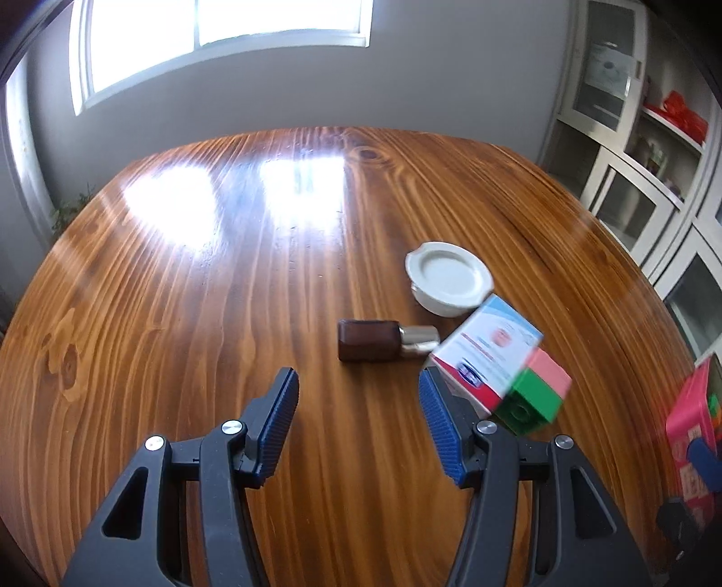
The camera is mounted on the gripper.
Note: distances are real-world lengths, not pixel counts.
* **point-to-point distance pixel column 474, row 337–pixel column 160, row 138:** 130.8cm
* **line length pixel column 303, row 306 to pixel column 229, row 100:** 107.3cm
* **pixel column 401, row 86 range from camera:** 83.6cm
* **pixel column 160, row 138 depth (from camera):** 79.8cm
